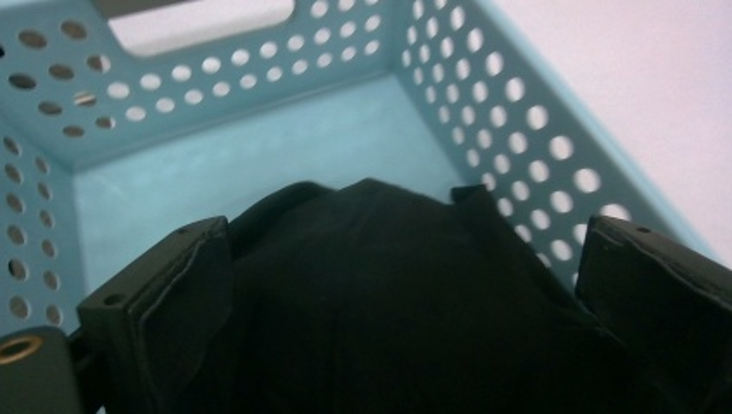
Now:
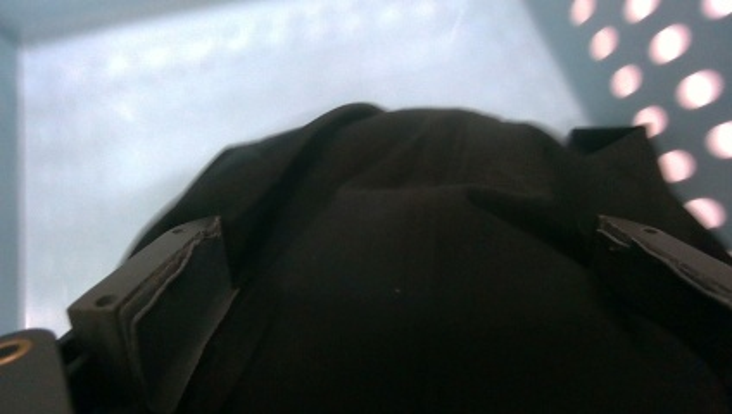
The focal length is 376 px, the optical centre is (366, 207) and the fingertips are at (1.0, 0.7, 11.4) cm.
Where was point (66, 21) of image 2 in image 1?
[106, 154]
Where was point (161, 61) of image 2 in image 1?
[171, 170]
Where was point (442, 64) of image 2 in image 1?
[365, 153]
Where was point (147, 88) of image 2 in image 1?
[164, 191]
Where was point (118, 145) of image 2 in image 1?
[148, 234]
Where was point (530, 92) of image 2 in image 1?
[424, 165]
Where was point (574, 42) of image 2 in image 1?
[444, 133]
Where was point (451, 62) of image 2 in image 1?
[370, 151]
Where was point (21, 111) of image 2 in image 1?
[78, 218]
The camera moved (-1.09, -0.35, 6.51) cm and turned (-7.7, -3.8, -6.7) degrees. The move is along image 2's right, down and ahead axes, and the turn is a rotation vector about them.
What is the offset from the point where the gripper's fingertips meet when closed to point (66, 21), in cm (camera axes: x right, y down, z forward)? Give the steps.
Match in image 1: (106, 154)
Lens distortion: small
With the camera's turn undone = (106, 154) rotated by (7.7, 3.8, 6.7) degrees = (144, 76)
Parallax in x = 144 - 66 = 78 px
Pixels from centre = 144 - 366 = -222 px
Depth = (focal length * move right - pixels from centre * move ahead) / parallax = (376 * (-1.09) - (-222) * 6.51) / 78 = (-409.84 - (-1445.22)) / 78 = 1035.38 / 78 = 13.3 cm
Right of the camera = (x - centre x) * depth / focal length = (66 - 366) * 13.3 / 376 = -10.6 cm
Down from the camera = (y - centre y) * depth / focal length = (21 - 207) * 13.3 / 376 = -6.6 cm
Offset = (right, down, depth) - fingertips = (-10.6, -6.6, 13.3) - (1.0, 0.7, 11.4) = (-11.6, -7.3, 1.9) cm
Between the fingers? no
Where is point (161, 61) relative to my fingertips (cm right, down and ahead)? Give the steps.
Match in image 1: (171, 170)
Lens distortion: small
With the camera's turn undone = (171, 170) rotated by (7.7, 3.8, 6.7) degrees = (205, 99)
Parallax in x = 205 - 161 = 44 px
Pixels from centre = 205 - 366 = -161 px
Depth = (focal length * move right - pixels from centre * move ahead) / parallax = (376 * (-1.09) - (-161) * 6.51) / 44 = (-409.84 - (-1048.11)) / 44 = 638.27 / 44 = 14.5 cm
Right of the camera = (x - centre x) * depth / focal length = (161 - 366) * 14.5 / 376 = -7.9 cm
Down from the camera = (y - centre y) * depth / focal length = (61 - 207) * 14.5 / 376 = -5.6 cm
Offset = (right, down, depth) - fingertips = (-7.9, -5.6, 14.5) - (1.0, 0.7, 11.4) = (-8.9, -6.3, 3.1) cm
Between the fingers? no
